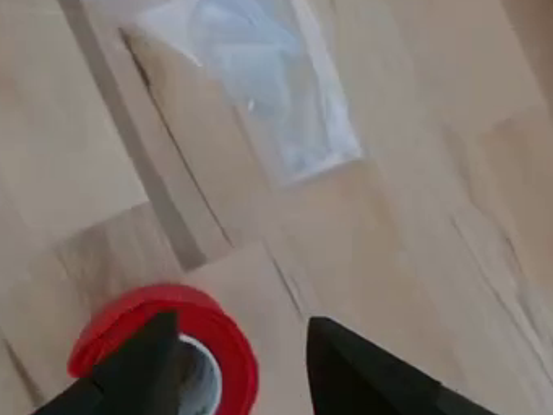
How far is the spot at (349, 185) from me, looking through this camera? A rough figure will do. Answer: about 9 inches
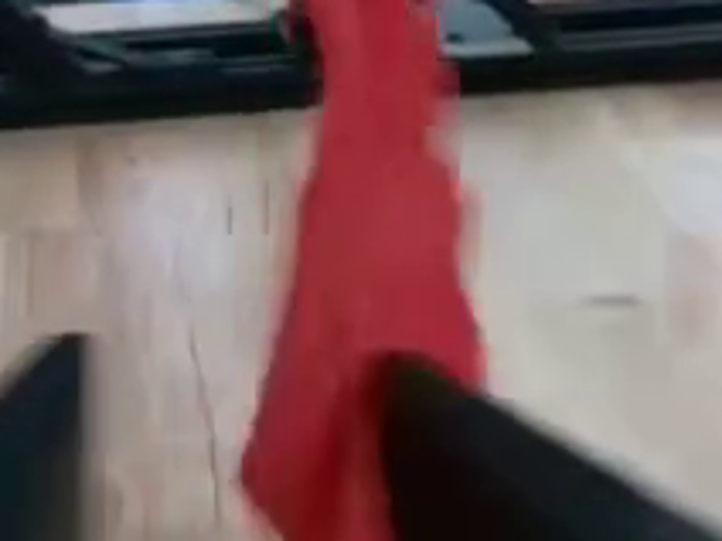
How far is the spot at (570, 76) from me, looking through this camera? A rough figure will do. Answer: about 20 inches
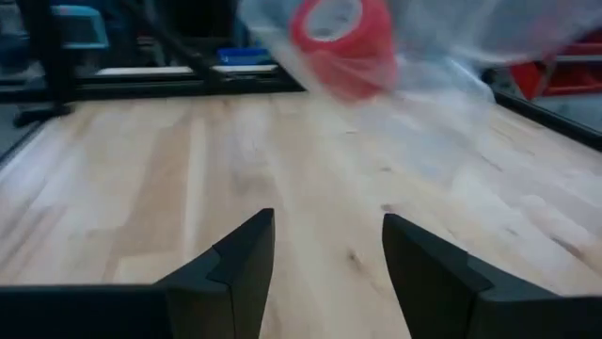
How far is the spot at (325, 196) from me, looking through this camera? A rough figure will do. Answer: about 12 inches
